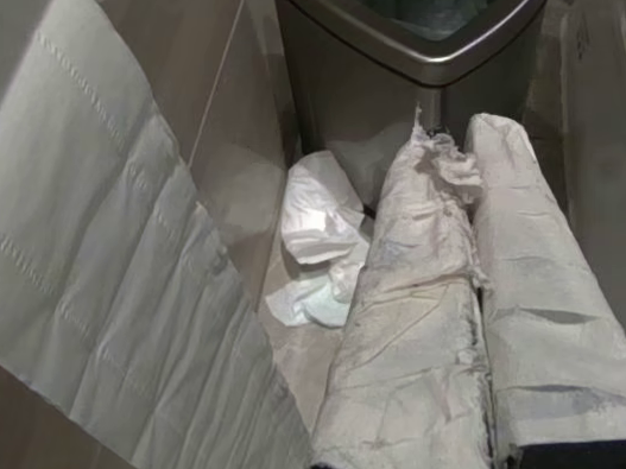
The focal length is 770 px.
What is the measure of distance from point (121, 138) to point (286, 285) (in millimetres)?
591

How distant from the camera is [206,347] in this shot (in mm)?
363

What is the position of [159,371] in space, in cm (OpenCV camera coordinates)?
(-6.0, 5.4, 31.9)

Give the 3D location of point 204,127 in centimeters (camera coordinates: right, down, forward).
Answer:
(-8.4, -8.5, 61.9)

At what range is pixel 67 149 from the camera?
0.23m

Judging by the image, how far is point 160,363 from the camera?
317 mm

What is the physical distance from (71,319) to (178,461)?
0.14 meters

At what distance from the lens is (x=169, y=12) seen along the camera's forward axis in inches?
20.53

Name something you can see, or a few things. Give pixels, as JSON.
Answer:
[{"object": "chrome-rimmed bin", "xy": [408, 6]}]

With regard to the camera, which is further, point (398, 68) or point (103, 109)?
point (398, 68)

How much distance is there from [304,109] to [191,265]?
50.8cm

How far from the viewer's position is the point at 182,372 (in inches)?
13.42

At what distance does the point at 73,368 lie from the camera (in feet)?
0.82

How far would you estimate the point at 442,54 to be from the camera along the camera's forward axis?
59.7 cm

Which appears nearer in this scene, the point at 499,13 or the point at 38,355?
the point at 38,355

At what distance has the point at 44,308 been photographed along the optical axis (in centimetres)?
22.7

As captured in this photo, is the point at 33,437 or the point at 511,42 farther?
the point at 511,42

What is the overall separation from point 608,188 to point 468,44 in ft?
0.83
